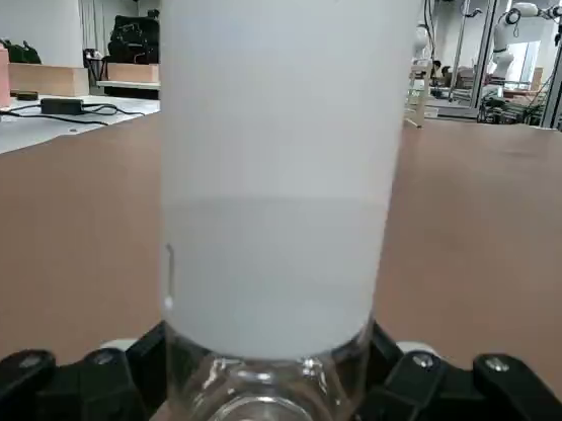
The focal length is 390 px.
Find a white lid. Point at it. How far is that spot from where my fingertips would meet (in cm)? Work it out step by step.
Where the fingertips would meet: at (275, 311), depth ≈ 15.6 cm
White lid: at (275, 138), depth ≈ 8.1 cm
Ahead = object depth - fingertip depth = 8.1 - 15.6 = -7.5 cm
Right of the fingertips ≈ 0.4 cm
Down from the fingertips ≈ -6.0 cm
Total distance = sqrt(ahead^2 + right^2 + down^2) = sqrt((-7.5)^2 + 0.4^2 + (-6.0)^2) = 9.6 cm
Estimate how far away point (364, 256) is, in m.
0.097
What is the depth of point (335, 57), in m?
0.077
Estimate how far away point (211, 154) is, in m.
0.084
